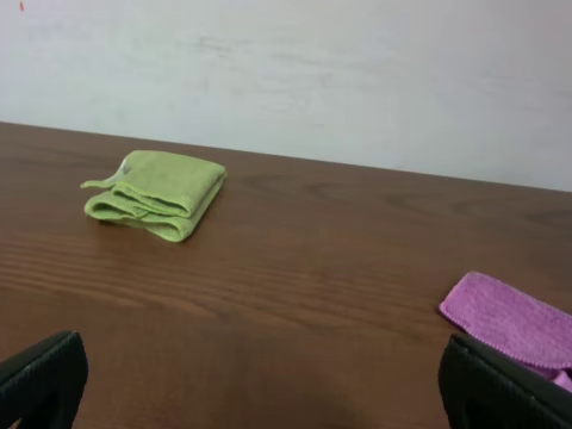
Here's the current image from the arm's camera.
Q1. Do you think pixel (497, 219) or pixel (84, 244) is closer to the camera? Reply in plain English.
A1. It's pixel (84, 244).

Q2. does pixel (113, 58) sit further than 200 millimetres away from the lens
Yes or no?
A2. Yes.

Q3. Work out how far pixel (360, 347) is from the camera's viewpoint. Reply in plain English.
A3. Close to 318 millimetres.

